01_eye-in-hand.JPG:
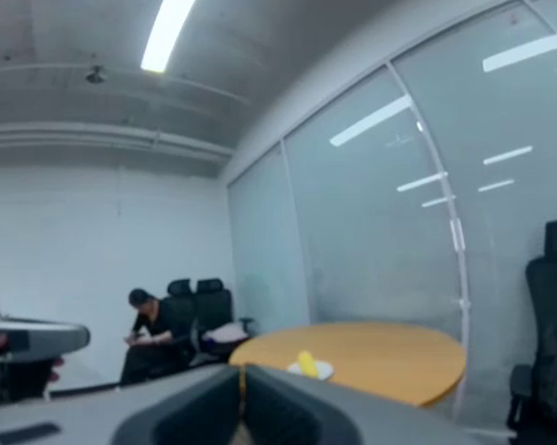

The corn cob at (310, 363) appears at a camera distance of 0.59 m.
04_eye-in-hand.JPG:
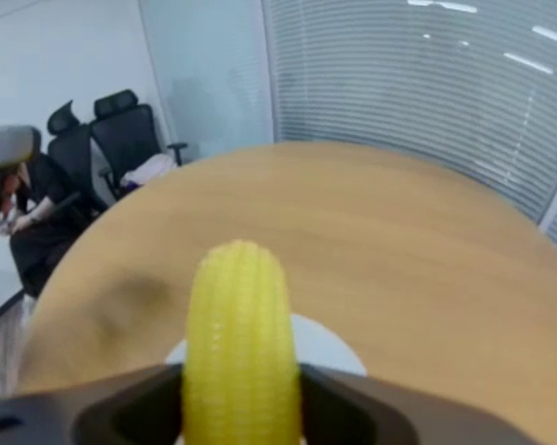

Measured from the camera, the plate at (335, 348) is 0.13 m away.
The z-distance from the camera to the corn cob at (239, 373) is 0.06 m.
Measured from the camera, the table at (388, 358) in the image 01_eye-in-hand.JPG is 0.64 m away.
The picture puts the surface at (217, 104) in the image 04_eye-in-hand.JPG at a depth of 1.12 m.
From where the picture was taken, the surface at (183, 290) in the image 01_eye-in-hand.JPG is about 1.90 m away.
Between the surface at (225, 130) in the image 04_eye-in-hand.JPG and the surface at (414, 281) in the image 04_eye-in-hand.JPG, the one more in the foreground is the surface at (414, 281) in the image 04_eye-in-hand.JPG.
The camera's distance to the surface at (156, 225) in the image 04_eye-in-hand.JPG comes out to 0.30 m.
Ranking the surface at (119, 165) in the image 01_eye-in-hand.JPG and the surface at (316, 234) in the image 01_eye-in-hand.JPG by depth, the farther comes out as the surface at (119, 165) in the image 01_eye-in-hand.JPG.
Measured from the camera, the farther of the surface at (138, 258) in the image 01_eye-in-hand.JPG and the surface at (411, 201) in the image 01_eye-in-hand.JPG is the surface at (138, 258) in the image 01_eye-in-hand.JPG.
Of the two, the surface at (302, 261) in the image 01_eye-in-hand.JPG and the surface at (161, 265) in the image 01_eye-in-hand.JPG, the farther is the surface at (161, 265) in the image 01_eye-in-hand.JPG.
